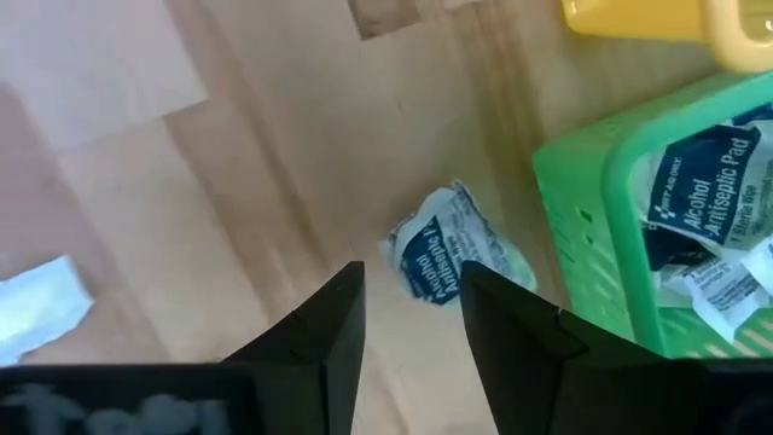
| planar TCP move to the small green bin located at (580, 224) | 3.6 centimeters right; 2.1 centimeters up. |
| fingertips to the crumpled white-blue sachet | 1.2 centimeters. |
